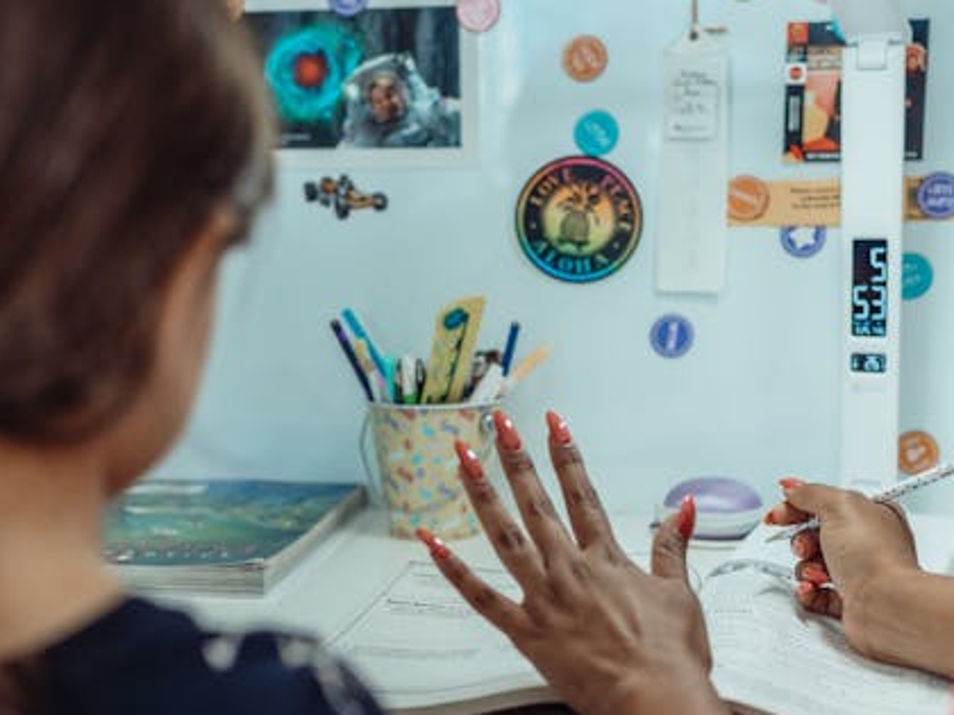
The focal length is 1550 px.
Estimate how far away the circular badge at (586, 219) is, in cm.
128.9
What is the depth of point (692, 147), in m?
1.259
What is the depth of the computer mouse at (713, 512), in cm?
119.8
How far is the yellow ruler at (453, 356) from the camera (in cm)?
122.2
